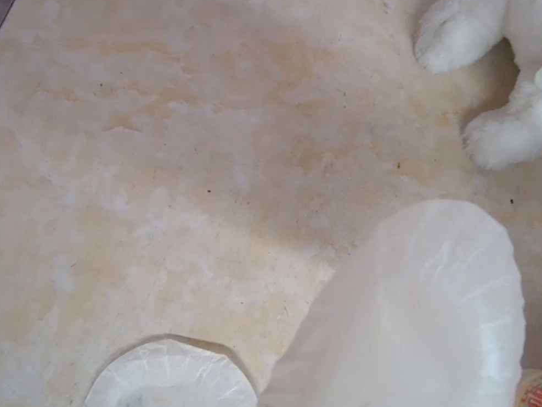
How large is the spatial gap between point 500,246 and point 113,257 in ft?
0.780

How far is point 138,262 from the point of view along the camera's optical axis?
0.263 meters

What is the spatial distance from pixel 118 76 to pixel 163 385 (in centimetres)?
21.4

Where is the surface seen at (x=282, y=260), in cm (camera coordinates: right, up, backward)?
(0.9, -4.0, -26.8)

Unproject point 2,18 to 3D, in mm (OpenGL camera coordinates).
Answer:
(-202, 128, -308)

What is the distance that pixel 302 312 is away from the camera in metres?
0.260

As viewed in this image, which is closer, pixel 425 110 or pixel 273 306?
pixel 273 306

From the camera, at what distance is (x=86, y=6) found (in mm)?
310

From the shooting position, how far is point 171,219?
10.69 inches

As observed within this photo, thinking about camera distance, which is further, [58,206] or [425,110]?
[425,110]

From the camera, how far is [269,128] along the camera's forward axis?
0.292 meters

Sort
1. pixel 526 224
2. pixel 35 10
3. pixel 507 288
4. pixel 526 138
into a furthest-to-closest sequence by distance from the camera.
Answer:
pixel 35 10, pixel 526 224, pixel 526 138, pixel 507 288

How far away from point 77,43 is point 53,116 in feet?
0.185

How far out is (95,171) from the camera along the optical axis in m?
0.278

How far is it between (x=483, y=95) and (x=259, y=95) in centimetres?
18.5

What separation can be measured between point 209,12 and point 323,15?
0.301 ft

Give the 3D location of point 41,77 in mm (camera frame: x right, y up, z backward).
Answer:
(-168, 84, -294)

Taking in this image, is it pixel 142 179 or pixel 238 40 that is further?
pixel 238 40

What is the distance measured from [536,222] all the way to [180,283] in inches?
10.98

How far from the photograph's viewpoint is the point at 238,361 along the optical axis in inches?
9.83

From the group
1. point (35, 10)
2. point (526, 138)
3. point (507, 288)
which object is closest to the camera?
point (507, 288)

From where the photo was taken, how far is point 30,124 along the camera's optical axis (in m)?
0.285

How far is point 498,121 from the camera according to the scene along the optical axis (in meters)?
0.268
